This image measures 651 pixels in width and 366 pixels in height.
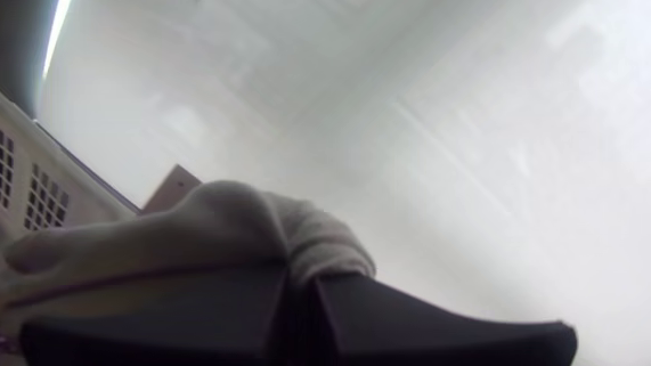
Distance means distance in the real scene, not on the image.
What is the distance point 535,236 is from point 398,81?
15.90 inches

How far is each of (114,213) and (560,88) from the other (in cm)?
63.1

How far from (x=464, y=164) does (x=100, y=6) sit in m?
0.67

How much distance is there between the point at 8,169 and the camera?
44.1cm

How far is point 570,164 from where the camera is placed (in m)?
0.56

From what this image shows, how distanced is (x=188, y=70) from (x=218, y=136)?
0.13m

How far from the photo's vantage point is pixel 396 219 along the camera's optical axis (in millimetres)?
699

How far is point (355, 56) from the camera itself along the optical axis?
0.53 metres

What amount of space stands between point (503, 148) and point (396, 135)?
173 millimetres

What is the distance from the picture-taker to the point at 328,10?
492mm

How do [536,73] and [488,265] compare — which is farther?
[488,265]

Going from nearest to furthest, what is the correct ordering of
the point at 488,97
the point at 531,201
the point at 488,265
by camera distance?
the point at 488,97
the point at 531,201
the point at 488,265

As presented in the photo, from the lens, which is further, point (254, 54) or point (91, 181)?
point (254, 54)

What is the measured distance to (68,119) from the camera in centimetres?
72.1

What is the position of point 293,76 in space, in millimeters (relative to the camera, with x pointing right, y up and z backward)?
(-46, 157, -566)

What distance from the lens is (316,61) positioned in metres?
0.54

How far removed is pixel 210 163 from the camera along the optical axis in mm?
708

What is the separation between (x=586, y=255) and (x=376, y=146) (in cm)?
50.4

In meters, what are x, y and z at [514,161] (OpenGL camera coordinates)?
(0.304, 0.031, -0.579)

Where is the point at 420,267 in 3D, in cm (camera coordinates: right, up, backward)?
(19.2, -17.1, -76.7)

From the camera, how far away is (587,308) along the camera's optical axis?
76.0cm

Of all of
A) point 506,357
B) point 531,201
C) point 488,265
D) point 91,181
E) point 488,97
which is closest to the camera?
point 506,357

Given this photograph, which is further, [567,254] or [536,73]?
[567,254]
